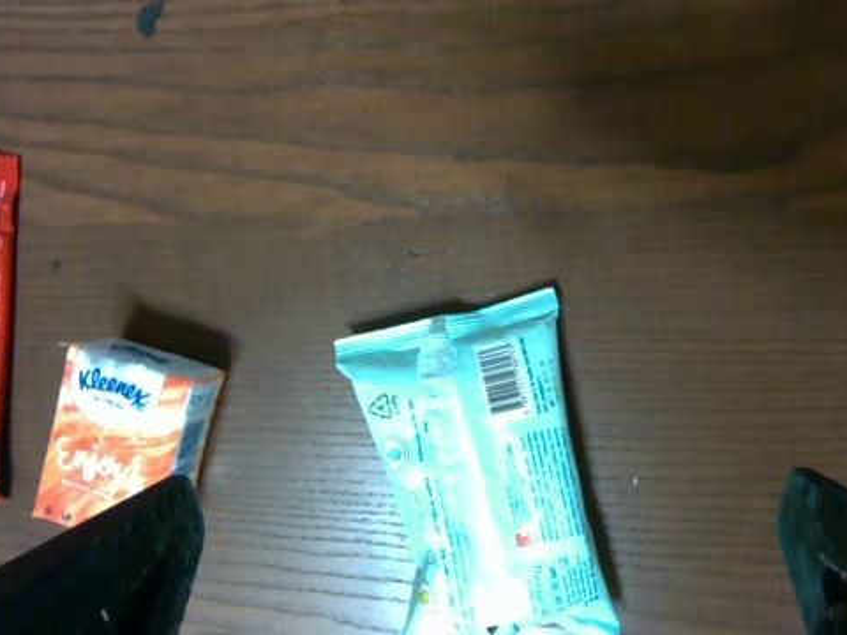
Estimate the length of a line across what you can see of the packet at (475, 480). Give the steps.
Actual size ~ 6.7 cm
Endpoints: (396, 495), (575, 462)
Apparent size = sqrt((575 - 396)**2 + (495 - 462)**2) = 182 px
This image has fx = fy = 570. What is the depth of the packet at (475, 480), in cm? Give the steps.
Depth = focal length * actual size / apparent size = 570 * 6.7 / 182 = 21.0 cm
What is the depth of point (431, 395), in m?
0.20
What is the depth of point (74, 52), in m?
0.24
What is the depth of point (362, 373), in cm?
21.3
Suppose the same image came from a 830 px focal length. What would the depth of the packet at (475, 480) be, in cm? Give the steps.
Depth = focal length * actual size / apparent size = 830 * 6.7 / 182 = 30.6 cm
